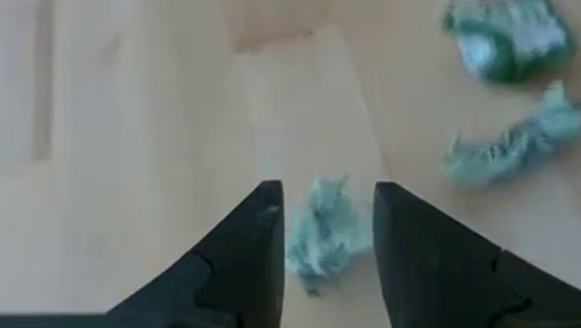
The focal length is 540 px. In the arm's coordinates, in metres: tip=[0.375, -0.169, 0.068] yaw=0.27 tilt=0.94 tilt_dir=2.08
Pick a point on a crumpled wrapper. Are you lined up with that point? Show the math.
Crumpled wrapper: at (325, 238)
Going straight down, the gripper lands at: (376, 275)
Offset right in the picture ≈ -0.011 m
Offset up in the picture ≈ 0.006 m
Picture right, in the arm's axes = (cos(yaw), sin(yaw)) = (cos(0.27), sin(0.27)) = (0.964, 0.267)
Picture up, in the arm's axes = (-sin(yaw), cos(yaw)) = (-0.267, 0.964)
Move = offset right * picture right + offset up * picture up = -0.011 * (0.964, 0.267) + 0.006 * (-0.267, 0.964) = (-0.012, 0.003) m
Goal = tip + move = (0.375, -0.169) + (-0.012, 0.003) = (0.363, -0.166) m
Length of the move = sqrt((-0.012)^2 + 0.003^2) = 0.012 m
Lined up (within 0.02 m)? 0.012 < 0.02, so yes
